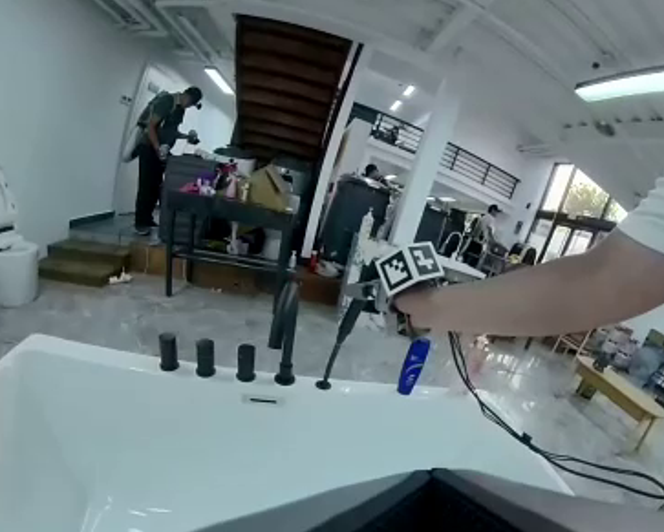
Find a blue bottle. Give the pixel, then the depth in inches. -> (410, 364), 28.0 in
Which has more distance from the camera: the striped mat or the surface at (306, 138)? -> Not in this picture.
